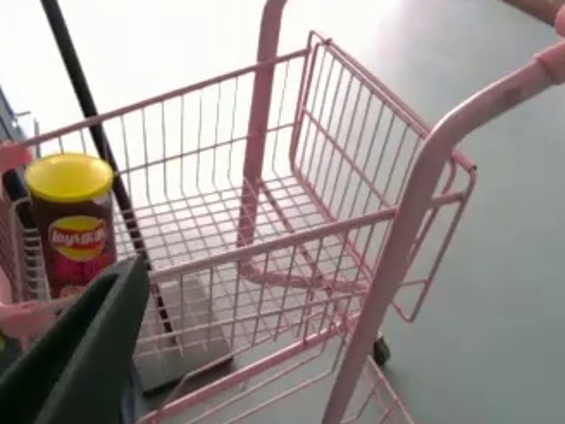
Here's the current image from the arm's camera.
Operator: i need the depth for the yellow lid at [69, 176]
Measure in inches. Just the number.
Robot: 18.9
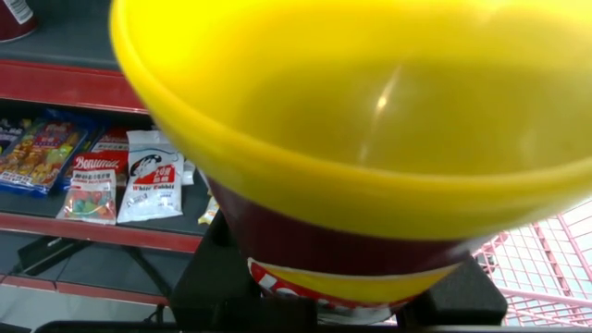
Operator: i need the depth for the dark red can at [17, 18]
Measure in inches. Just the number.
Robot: 12.0
